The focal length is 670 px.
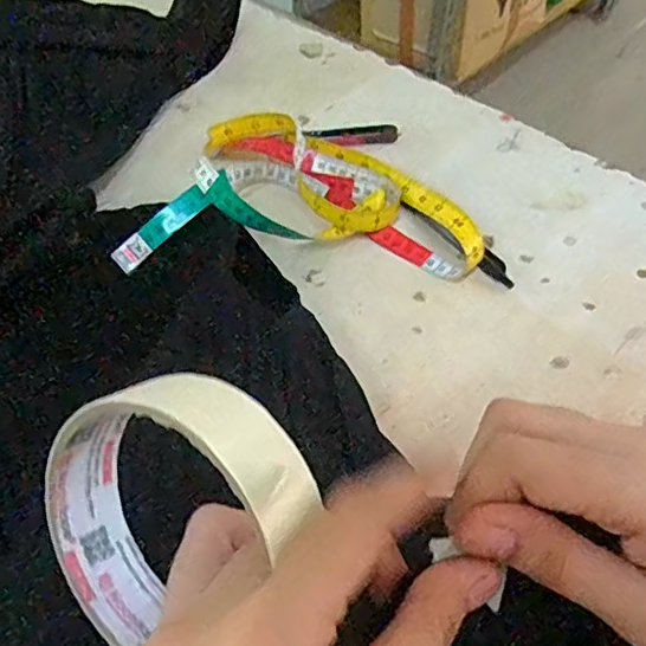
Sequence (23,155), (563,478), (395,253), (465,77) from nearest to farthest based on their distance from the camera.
(563,478) < (395,253) < (23,155) < (465,77)

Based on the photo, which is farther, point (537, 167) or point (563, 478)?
point (537, 167)

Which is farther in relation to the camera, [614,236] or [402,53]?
[402,53]

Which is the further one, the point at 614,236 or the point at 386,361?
the point at 614,236

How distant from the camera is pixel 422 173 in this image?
22.48 inches

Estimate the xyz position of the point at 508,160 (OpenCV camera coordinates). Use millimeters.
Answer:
(157, -138, 570)

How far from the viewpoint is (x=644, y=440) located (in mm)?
194

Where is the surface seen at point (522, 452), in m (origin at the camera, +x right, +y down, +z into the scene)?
(0.056, 0.036, 0.189)

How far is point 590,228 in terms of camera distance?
1.697 ft

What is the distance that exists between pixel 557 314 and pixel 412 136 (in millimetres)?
224

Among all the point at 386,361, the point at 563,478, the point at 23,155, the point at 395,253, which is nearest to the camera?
the point at 563,478

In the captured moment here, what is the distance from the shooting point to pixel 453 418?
41.7 cm

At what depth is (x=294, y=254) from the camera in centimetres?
50.3

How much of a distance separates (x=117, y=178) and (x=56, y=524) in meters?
0.419

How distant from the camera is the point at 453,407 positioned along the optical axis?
0.421 m

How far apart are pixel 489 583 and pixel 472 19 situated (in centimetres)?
158.5

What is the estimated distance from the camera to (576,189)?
545 millimetres

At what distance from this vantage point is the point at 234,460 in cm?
16.2

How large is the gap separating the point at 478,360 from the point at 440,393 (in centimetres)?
3.8

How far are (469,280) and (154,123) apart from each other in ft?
1.094

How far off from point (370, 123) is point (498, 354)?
27.4 cm

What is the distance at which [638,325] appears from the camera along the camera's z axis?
45.7cm

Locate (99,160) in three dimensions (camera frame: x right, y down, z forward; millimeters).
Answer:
(-191, -140, 578)
